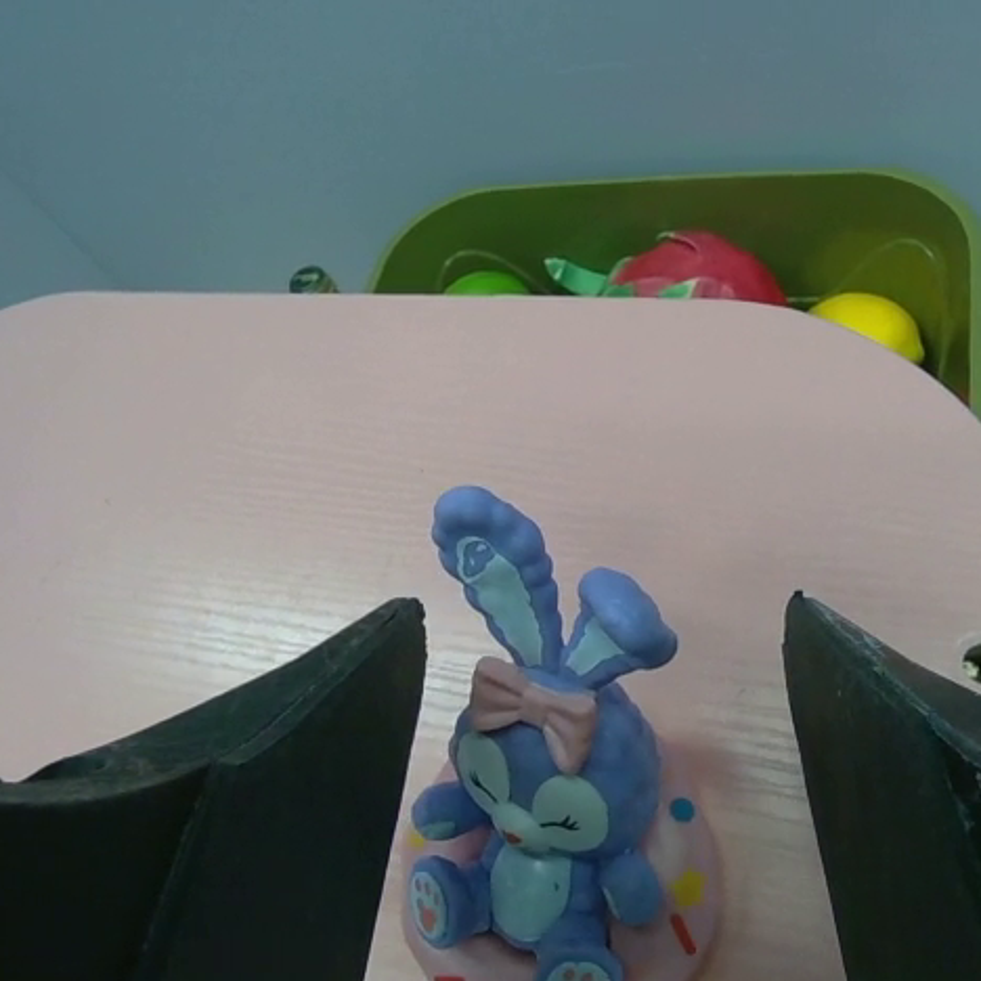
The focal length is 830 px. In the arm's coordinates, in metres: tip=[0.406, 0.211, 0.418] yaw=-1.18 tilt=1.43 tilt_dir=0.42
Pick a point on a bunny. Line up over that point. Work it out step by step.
Bunny: at (556, 759)
Spot straight below the gripper: (600, 615)
Gap right in the picture ≈ -0.004 m
Gap up in the picture ≈ -0.029 m
Picture right, in the arm's axes = (cos(yaw), sin(yaw)) = (cos(-1.18), sin(-1.18)) = (0.381, -0.925)
Picture up, in the arm's axes = (-sin(yaw), cos(yaw)) = (0.925, 0.381)
Move = gap right · picture right + gap up · picture up = -0.004 · (0.381, -0.925) + (-0.029) · (0.925, 0.381) = (-0.028, -0.007) m
Goal = tip + move = (0.406, 0.211) + (-0.028, -0.007) = (0.378, 0.204) m
Length of the move = √((-0.028)² + (-0.007)²) = 0.029 m
Lined up to begin with (within 0.02 m)? 0.029 ≥ 0.02, so no
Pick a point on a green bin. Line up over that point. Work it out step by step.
Green bin: at (891, 235)
Spot straight below the gripper: (600, 615)
Gap right in the picture ≈ 0.123 m
Gap up in the picture ≈ 0.355 m
Picture right, in the arm's axes = (cos(yaw), sin(yaw)) = (cos(-1.18), sin(-1.18)) = (0.381, -0.925)
Picture up, in the arm's axes = (-sin(yaw), cos(yaw)) = (0.925, 0.381)
Move = gap right · picture right + gap up · picture up = 0.123 · (0.381, -0.925) + 0.355 · (0.925, 0.381) = (0.375, 0.021) m
Goal = tip + move = (0.406, 0.211) + (0.375, 0.021) = (0.781, 0.232) m
Length of the move = √(0.375² + 0.021²) = 0.376 m
Lined up to begin with (within 0.02 m)? 0.376 ≥ 0.02, so no
